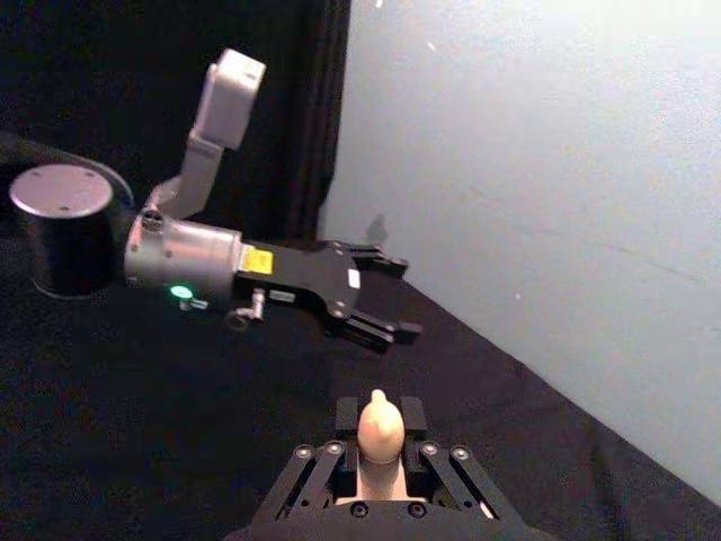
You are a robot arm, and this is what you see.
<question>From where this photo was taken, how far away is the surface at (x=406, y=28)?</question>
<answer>73.1 centimetres</answer>
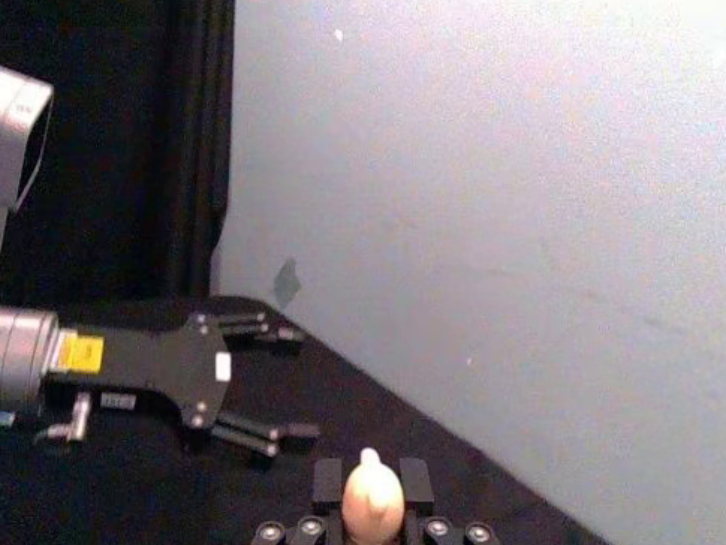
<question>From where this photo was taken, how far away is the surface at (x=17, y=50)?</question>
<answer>78.0 centimetres</answer>
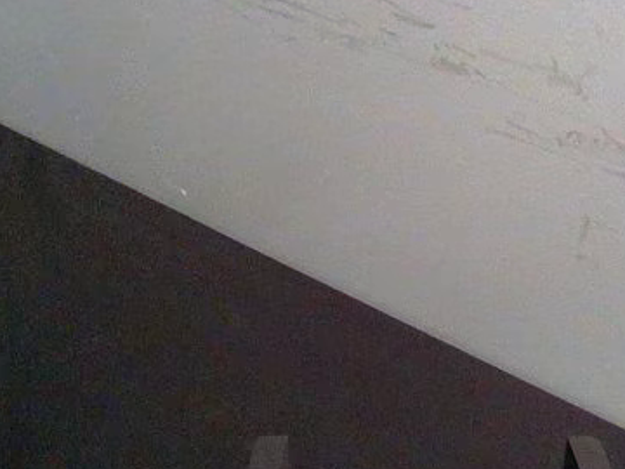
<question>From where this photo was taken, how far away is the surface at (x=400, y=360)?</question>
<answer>40.5 centimetres</answer>
